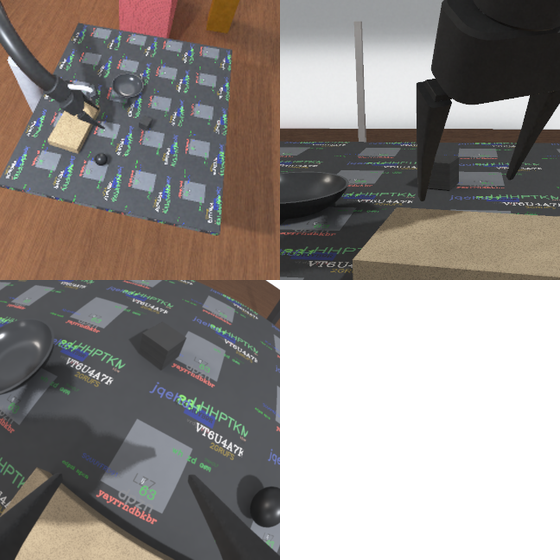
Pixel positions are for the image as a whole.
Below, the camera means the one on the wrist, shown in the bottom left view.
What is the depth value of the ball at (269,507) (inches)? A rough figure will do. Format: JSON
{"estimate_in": 5}
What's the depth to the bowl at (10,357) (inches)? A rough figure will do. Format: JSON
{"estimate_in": 8}
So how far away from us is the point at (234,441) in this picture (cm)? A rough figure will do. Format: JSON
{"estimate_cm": 19}
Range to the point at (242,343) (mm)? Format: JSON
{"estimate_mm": 263}
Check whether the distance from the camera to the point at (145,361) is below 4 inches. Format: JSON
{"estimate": false}
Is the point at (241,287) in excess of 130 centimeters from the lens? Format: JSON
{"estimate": true}
